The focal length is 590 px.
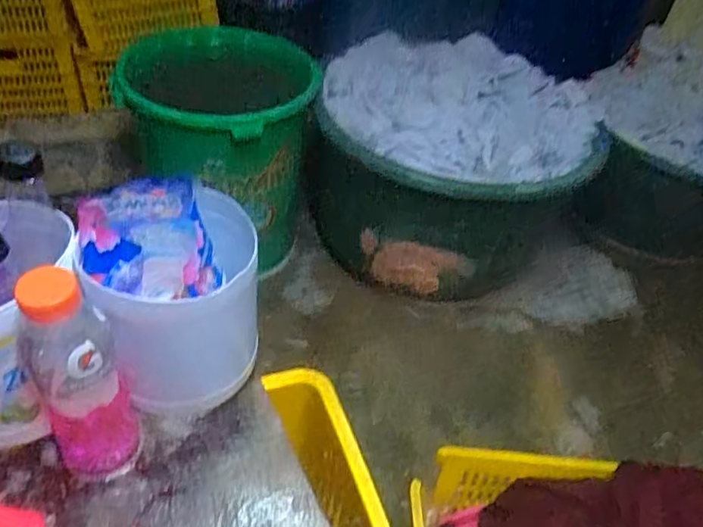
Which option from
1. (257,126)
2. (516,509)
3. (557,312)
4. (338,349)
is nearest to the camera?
(516,509)

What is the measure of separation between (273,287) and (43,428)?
3.793 feet

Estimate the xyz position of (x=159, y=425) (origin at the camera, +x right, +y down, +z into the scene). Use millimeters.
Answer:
(-185, 156, 571)

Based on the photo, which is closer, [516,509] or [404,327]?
[516,509]

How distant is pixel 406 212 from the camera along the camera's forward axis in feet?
4.719

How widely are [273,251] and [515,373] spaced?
2.400 feet

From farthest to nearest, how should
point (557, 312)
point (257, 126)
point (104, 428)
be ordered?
1. point (557, 312)
2. point (257, 126)
3. point (104, 428)

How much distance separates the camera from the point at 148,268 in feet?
1.971

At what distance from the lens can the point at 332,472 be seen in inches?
26.19

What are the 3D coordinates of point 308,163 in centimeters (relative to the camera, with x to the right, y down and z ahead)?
(-10.5, -24.5, 145.1)

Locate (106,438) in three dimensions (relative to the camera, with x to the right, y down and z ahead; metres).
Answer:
(-0.214, 0.153, 0.516)

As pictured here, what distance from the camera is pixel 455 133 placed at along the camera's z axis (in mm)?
1430

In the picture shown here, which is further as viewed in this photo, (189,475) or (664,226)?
(664,226)

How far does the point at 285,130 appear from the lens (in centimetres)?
138.5

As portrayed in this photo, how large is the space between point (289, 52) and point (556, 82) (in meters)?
0.757

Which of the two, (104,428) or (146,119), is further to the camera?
(146,119)

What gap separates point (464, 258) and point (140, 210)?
1.055 metres

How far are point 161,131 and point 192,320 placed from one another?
0.972 metres

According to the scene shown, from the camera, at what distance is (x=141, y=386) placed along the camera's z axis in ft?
1.772

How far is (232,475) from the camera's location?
1.792 ft

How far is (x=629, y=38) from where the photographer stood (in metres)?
2.423

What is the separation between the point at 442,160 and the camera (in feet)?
4.376

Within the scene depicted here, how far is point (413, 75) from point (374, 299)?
0.589 meters
